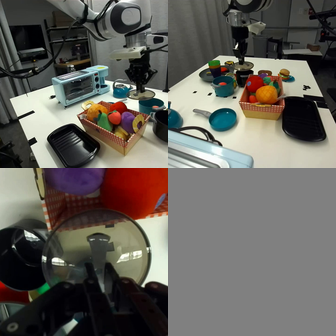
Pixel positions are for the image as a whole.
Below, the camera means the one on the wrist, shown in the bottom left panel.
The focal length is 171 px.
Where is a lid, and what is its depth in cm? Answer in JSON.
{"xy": [78, 245], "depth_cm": 17.5}
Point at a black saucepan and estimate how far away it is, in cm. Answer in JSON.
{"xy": [6, 261], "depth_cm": 31.9}
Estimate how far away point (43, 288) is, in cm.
34.0
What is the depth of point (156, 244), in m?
0.345
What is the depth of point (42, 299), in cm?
10.6
